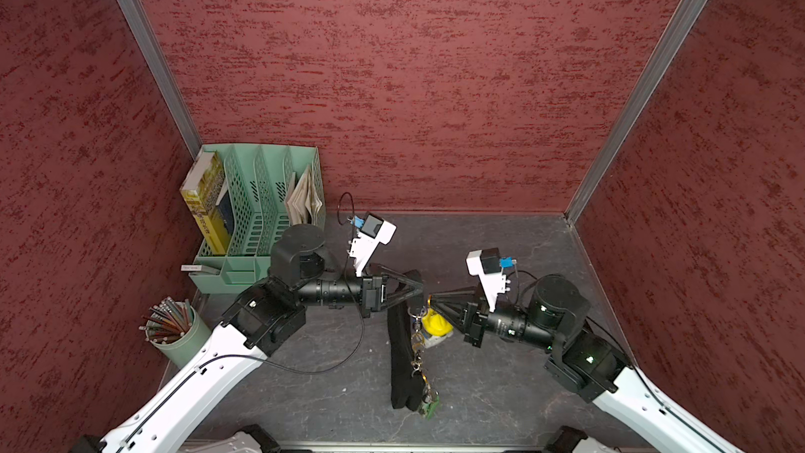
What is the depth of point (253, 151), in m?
1.031
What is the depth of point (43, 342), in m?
0.602
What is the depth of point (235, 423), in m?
0.816
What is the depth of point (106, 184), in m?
0.732
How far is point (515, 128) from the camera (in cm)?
101.7
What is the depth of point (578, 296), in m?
0.487
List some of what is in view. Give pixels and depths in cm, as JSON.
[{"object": "yellow book", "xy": [200, 191], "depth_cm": 92.2}]
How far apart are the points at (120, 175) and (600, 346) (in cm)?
94.8
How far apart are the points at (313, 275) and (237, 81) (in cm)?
68.6
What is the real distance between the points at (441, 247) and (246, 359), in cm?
80.2
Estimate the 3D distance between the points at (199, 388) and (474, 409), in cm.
63.3
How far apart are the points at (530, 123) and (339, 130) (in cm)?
53.4
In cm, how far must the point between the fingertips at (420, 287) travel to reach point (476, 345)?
12.4
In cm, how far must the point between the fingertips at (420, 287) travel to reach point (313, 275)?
17.4
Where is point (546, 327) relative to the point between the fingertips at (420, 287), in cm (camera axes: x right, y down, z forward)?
17.2, 5.1, -5.7
